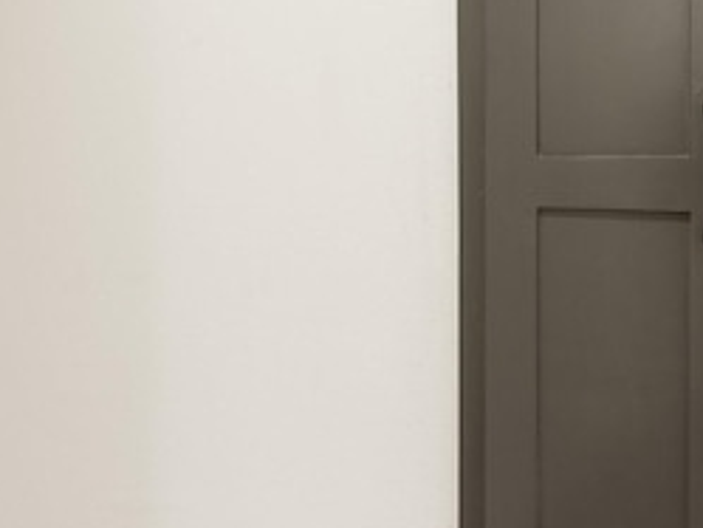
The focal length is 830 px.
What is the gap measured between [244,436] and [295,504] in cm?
12

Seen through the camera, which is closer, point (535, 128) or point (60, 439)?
point (535, 128)

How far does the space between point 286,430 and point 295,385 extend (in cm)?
7

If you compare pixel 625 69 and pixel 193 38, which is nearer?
pixel 625 69

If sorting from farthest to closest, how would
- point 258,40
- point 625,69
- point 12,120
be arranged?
point 12,120
point 258,40
point 625,69

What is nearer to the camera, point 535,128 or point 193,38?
point 535,128

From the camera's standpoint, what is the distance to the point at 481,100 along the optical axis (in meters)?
1.06

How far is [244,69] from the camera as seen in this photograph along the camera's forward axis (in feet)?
3.99

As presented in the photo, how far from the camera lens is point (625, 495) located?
105 cm

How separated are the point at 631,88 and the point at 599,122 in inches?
2.0

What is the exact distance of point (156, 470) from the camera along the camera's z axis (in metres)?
1.36

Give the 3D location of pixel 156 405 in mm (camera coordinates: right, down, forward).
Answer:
(-324, 228, 1347)

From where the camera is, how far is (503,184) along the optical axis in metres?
1.06

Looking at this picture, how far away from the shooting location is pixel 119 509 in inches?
55.1

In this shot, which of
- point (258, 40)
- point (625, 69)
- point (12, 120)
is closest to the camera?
point (625, 69)

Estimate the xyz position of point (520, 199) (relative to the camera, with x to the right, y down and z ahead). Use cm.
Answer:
(20, -8, 105)

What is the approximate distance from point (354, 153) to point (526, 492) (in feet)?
1.58

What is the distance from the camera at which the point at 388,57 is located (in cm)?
112

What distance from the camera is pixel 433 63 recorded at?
1093mm

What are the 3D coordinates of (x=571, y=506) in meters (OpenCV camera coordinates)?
(0.25, 0.28, 1.07)

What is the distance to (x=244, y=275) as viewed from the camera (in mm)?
1250

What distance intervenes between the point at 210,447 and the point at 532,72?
738 millimetres

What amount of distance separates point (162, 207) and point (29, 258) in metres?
0.33
